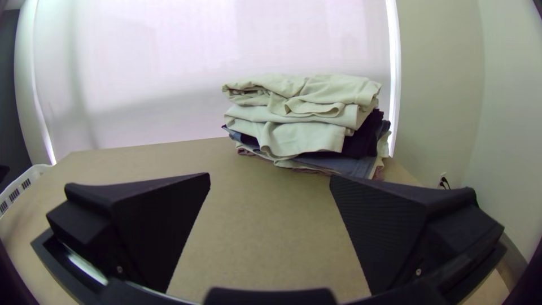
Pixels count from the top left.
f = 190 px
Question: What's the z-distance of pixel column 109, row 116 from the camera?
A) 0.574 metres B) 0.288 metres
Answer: A)

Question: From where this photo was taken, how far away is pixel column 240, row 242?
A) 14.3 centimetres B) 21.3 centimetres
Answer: B)

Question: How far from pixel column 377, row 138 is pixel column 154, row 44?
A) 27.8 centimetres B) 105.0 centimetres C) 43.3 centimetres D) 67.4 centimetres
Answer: D)

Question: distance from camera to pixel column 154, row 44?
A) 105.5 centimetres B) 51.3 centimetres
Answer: B)

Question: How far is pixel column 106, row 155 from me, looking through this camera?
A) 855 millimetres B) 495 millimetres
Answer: B)

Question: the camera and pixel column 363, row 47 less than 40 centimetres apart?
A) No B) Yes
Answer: A)

